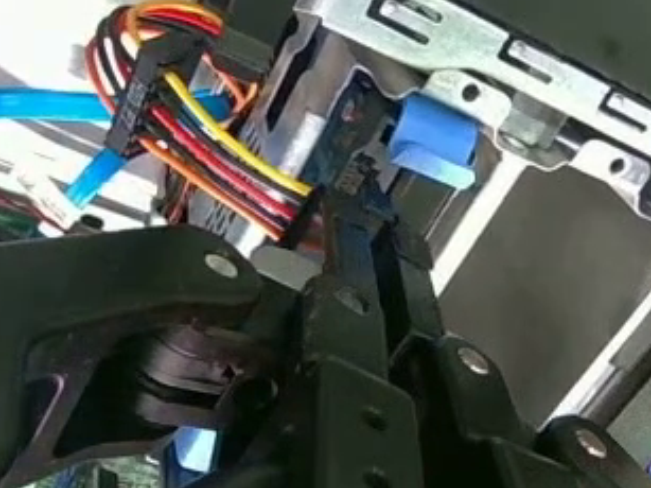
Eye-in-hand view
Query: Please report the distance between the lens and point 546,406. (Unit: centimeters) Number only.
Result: 19.6
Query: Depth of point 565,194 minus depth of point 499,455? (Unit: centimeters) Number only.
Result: 14.6
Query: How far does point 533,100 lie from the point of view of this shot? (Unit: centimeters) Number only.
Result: 16.1
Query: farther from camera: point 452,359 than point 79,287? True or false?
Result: true
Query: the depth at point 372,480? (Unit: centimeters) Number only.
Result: 8.3
